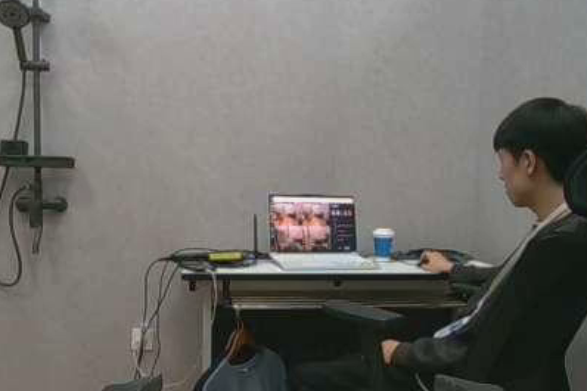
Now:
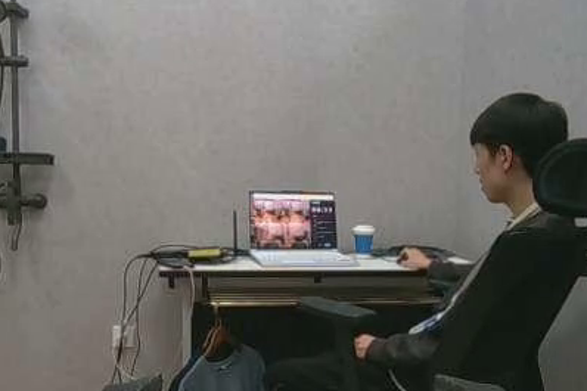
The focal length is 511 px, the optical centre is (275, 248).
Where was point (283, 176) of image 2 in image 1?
[302, 179]
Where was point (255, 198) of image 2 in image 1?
[275, 201]
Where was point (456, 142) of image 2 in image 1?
[475, 146]
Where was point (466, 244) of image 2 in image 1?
[488, 247]
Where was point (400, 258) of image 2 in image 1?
[421, 262]
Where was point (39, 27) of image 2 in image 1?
[60, 31]
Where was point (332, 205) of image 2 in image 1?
[352, 209]
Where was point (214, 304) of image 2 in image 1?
[236, 307]
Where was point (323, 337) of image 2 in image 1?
[347, 340]
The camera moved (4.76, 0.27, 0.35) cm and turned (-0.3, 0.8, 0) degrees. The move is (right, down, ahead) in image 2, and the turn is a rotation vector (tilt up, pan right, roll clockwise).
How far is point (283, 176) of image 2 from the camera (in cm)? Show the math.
Match in image 1: (302, 179)
Lens distortion: small
Without the rotation = (302, 179) rotated by (0.3, -0.8, 0) degrees = (295, 176)
Parallax in x = 295 - 283 = 12 px
Pixels from centre = 295 - 275 = 20 px
Depth = (focal length * move right - pixels from centre * move ahead) / parallax = (511 * 4.76 - 20 * 0.35) / 12 = (2432.36 - 7) / 12 = 2425.36 / 12 = 202.1 cm
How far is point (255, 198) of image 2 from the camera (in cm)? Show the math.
Match in image 1: (275, 201)
Lens distortion: small
Without the rotation = (275, 201) rotated by (0.3, -0.8, 0) degrees = (268, 198)
Parallax in x = 268 - 255 = 13 px
Pixels from centre = 268 - 275 = -7 px
Depth = (focal length * move right - pixels from centre * move ahead) / parallax = (511 * 4.76 - (-7) * 0.35) / 13 = (2432.36 - (-2.45)) / 13 = 2434.81 / 13 = 187.3 cm
